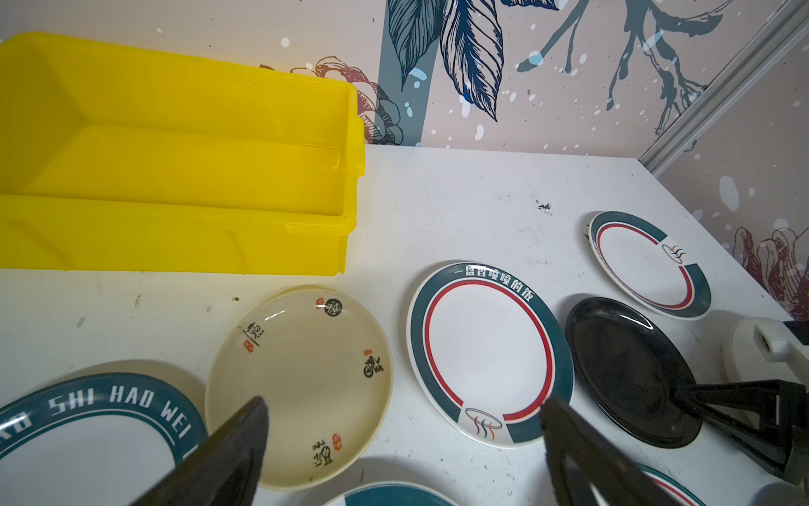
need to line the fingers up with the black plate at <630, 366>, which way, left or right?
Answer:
Easy: right.
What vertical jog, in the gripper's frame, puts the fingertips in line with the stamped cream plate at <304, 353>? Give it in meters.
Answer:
The TCP, moving up or down in the tool frame to center on the stamped cream plate at <304, 353>, needs to go 0.116 meters down.
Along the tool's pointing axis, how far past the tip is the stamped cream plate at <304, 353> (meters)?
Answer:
0.137 meters forward.
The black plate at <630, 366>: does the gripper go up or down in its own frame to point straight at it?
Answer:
To aim directly at the black plate at <630, 366>, the end effector must shift, in its own frame, down.
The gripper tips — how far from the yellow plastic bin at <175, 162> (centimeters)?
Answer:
About 42.6 centimeters.
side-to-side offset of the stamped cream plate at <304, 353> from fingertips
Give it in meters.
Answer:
Roughly 0.090 meters to the left for the stamped cream plate at <304, 353>.
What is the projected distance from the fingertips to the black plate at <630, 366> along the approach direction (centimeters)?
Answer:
About 17.1 centimeters along the axis.
